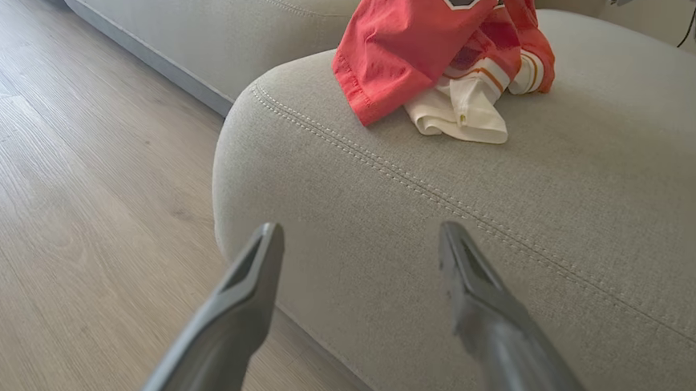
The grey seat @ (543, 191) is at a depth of 12.2 in.
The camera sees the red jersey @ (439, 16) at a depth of 13.1 in.
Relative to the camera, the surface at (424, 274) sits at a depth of 12.9 in.
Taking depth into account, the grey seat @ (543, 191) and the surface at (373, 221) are 5.7 in apart.
